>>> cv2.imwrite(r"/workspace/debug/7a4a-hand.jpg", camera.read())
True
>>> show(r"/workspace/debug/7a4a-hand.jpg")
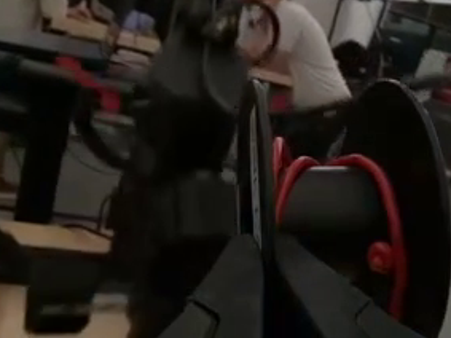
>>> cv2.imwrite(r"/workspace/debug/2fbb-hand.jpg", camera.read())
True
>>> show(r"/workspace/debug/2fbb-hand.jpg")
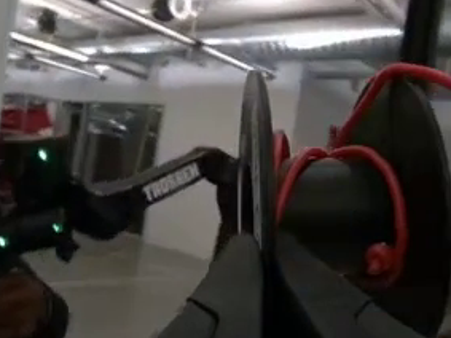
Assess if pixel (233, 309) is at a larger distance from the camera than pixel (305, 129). no
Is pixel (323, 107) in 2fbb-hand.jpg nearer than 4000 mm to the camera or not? no
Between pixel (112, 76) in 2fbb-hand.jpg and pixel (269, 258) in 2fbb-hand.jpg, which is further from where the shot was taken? pixel (112, 76) in 2fbb-hand.jpg
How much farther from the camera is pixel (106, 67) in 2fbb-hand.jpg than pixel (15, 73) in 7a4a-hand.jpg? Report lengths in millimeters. 5004 mm
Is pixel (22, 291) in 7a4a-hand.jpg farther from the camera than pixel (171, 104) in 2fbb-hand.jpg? no
